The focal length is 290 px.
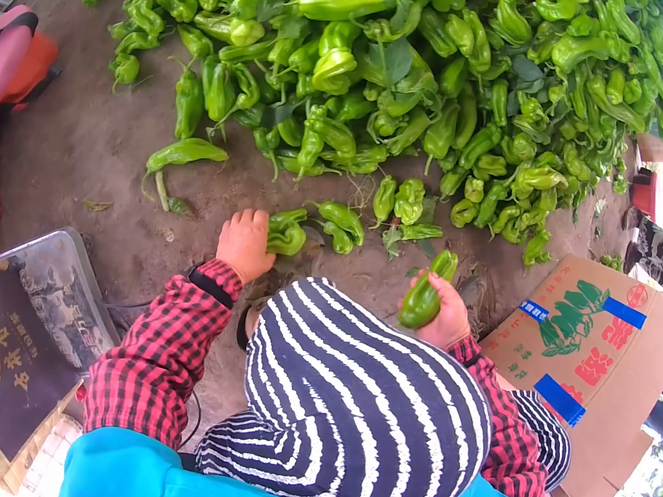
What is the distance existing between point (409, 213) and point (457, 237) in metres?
0.191

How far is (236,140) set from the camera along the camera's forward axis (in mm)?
437

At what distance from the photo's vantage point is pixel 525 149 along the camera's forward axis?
41.2cm

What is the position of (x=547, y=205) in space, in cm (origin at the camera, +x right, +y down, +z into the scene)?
(46.9, -9.1, 48.7)

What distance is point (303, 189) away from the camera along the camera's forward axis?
1.663ft

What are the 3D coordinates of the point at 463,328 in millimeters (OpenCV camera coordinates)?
(166, 98, 321)

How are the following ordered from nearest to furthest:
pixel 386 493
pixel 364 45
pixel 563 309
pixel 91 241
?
pixel 386 493
pixel 364 45
pixel 91 241
pixel 563 309

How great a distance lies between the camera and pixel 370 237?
54.8 centimetres

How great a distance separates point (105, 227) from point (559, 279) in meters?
1.104

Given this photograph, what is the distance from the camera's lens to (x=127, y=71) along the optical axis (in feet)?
1.069

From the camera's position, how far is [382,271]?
585 millimetres

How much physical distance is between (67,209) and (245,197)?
1.238 ft

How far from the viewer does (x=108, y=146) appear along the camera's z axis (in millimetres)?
375

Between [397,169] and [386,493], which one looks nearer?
[386,493]

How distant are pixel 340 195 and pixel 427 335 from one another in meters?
0.286

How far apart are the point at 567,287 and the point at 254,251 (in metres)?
0.789

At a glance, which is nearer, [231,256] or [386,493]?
[386,493]

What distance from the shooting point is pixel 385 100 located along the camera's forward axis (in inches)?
14.22

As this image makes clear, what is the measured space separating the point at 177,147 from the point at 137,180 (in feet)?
0.330

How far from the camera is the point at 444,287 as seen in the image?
33.9 centimetres

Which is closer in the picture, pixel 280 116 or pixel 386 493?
pixel 386 493

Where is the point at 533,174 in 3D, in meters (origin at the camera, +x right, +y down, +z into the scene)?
(0.377, -0.135, 0.423)

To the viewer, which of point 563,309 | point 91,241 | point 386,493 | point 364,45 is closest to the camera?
point 386,493
